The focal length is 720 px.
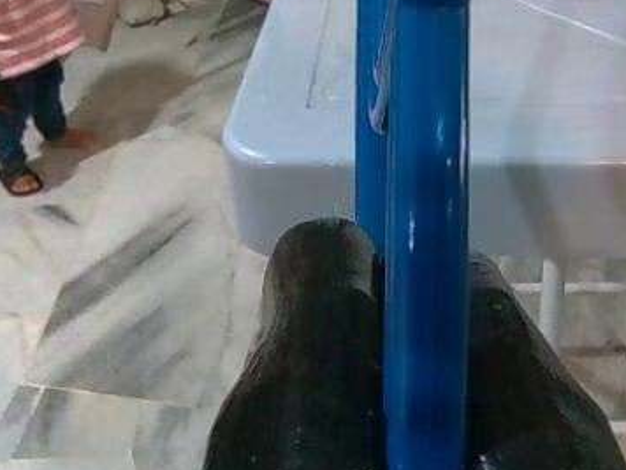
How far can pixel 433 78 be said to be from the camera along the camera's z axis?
0.061 metres

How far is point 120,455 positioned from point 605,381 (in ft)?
2.255

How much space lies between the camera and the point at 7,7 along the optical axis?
1.308 meters

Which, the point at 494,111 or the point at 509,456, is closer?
the point at 509,456

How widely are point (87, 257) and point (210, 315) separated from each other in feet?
0.971

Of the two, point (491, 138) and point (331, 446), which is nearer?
point (331, 446)

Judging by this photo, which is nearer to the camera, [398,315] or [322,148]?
[398,315]

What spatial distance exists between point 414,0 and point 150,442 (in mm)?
1020

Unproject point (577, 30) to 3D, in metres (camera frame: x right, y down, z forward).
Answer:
(0.102, -0.079, 0.268)

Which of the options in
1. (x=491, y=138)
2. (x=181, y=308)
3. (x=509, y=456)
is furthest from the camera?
(x=181, y=308)

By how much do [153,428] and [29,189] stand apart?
2.226 feet

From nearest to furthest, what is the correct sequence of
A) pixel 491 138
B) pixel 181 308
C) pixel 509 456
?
pixel 509 456 → pixel 491 138 → pixel 181 308

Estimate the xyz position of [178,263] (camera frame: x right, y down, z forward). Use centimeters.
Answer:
(-23.7, 4.9, 125.9)

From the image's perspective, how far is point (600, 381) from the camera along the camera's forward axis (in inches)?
38.97

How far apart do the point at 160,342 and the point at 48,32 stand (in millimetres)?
666

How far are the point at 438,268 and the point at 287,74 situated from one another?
0.213 meters

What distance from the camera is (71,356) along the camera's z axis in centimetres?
113.7

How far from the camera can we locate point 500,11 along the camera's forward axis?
0.285 meters

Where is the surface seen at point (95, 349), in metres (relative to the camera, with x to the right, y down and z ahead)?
(-0.344, 0.181, 1.139)

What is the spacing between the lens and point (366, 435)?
60mm

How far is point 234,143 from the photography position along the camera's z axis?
0.752 feet

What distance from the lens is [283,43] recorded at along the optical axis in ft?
0.921

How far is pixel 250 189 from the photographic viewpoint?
231mm
